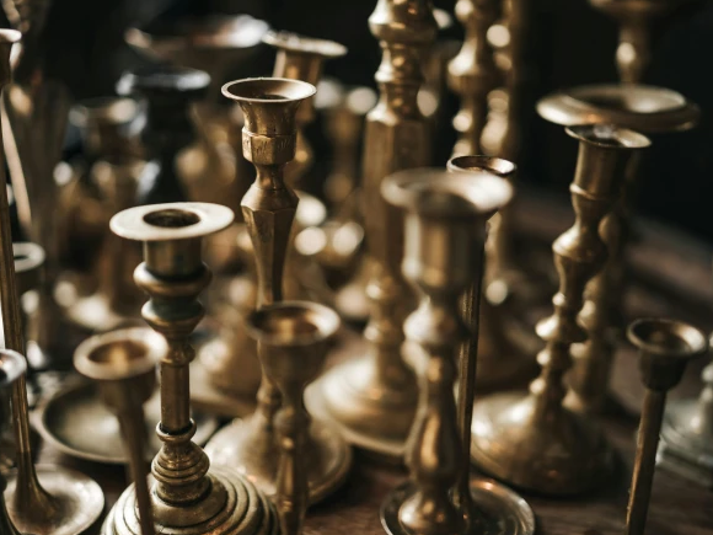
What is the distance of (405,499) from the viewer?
2.55ft

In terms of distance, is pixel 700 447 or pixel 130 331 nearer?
pixel 130 331

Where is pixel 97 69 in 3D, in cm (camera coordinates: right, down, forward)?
(-68, -52, 231)

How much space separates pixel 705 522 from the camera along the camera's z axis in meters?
0.80

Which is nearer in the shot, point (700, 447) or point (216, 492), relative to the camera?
point (216, 492)

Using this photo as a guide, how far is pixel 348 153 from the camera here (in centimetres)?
142

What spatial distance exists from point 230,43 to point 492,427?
513 millimetres

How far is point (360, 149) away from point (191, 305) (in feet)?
4.91

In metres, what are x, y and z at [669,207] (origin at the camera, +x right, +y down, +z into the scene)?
(0.57, -0.11, 1.67)

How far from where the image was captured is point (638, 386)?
1017 millimetres

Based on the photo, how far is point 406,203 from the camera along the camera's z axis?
19.0 inches

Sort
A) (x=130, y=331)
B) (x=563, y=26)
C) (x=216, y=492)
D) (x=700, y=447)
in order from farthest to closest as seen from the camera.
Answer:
(x=563, y=26), (x=700, y=447), (x=216, y=492), (x=130, y=331)

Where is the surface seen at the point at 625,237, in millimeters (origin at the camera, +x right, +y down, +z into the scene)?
(272, -30, 922)

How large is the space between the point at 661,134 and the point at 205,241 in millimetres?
839

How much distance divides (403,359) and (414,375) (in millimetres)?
20

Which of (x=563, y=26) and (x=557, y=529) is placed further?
(x=563, y=26)

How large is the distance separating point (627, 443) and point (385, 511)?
29 cm

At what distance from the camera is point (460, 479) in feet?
2.38

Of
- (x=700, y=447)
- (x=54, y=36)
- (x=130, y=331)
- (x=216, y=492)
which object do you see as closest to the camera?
(x=130, y=331)

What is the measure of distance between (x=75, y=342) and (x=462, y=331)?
0.64 meters

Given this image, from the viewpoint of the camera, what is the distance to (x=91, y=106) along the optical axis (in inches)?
48.1

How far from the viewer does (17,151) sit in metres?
0.94

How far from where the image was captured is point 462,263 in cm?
49
